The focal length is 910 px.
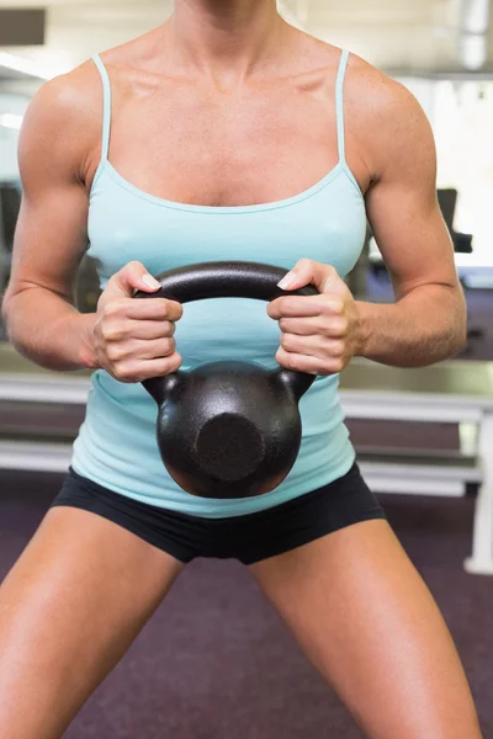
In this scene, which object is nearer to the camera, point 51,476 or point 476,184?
point 51,476

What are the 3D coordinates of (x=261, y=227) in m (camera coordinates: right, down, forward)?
(0.02, -0.17, 1.09)

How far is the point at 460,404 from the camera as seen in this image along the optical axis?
9.30ft

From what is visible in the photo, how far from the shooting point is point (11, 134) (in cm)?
1045

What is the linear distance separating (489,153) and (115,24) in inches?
197

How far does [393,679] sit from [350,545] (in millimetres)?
177

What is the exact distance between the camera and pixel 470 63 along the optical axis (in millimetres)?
10938

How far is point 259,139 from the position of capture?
1167 mm

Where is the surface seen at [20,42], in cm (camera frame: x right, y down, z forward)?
(-104, -150, 418)

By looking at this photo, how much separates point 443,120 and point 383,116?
1102 centimetres

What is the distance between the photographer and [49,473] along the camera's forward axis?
3906 mm

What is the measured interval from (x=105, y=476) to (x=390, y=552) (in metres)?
0.38

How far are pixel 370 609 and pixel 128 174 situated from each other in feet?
2.00

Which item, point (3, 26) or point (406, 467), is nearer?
point (406, 467)

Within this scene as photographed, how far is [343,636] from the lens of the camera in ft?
3.60

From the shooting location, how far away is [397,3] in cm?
783

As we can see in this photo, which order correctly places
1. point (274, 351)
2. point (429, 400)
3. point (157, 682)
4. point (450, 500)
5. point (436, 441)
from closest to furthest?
1. point (274, 351)
2. point (157, 682)
3. point (429, 400)
4. point (450, 500)
5. point (436, 441)

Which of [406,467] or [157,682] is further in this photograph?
[406,467]

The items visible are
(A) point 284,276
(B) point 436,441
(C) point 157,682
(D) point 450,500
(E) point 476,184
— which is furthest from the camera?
(E) point 476,184

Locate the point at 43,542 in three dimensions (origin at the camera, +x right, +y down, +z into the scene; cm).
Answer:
(-25, 21, 111)

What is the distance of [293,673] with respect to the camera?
224cm

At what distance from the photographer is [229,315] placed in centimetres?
113

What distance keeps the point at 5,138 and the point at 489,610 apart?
9.24m
